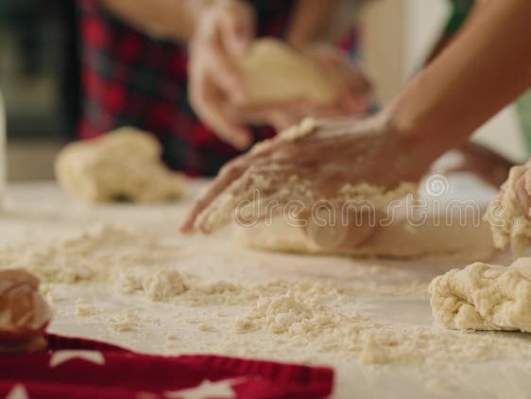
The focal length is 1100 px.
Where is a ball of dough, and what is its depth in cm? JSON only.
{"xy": [118, 169], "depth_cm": 137.7}
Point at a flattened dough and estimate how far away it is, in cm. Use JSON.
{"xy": [383, 237], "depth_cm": 100.9}
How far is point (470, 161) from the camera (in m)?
1.404
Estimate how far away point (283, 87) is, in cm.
145.9
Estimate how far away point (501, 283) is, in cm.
75.5
